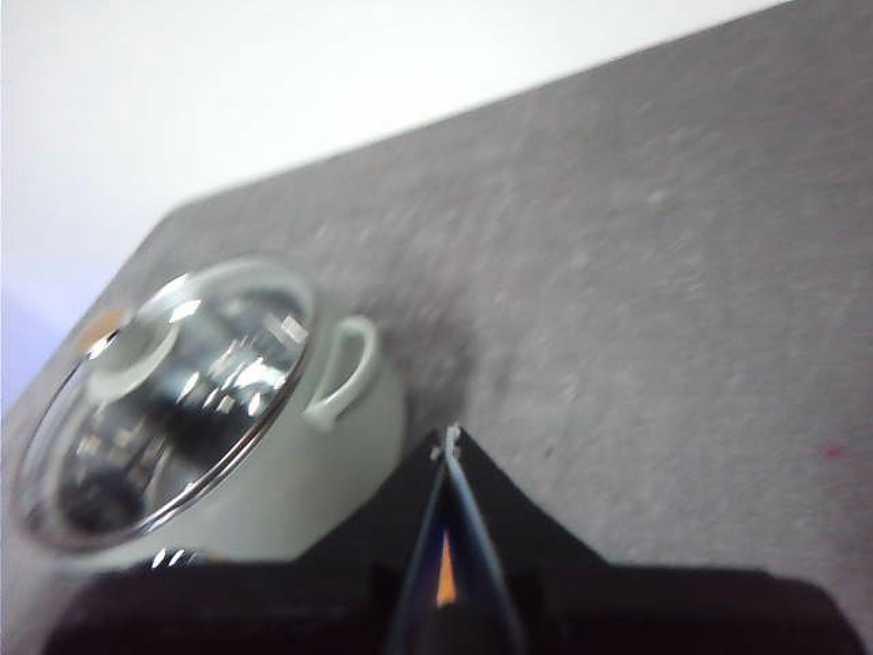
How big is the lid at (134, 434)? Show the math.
Actual size ≈ 22.1 cm
Edges: (56, 544), (261, 258)
Apparent size = √((261 - 56)² + (544 - 258)²) = 352 px
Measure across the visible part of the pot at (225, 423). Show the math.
Actual size ≈ 26.6 cm
Edges: (43, 417), (403, 401)
Apparent size = √((403 - 43)² + (417 - 401)²) = 360 px
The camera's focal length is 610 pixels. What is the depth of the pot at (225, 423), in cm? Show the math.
Distance from the camera = focal length · actual size / apparent size = 610 · 26.6 / 360 = 45.1 cm
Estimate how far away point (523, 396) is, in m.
0.45
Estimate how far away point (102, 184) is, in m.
1.05
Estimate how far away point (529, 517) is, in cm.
9.2
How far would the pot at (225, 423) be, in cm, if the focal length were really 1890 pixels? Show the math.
Distance from the camera = focal length · actual size / apparent size = 1890 · 26.6 / 360 = 139.7 cm
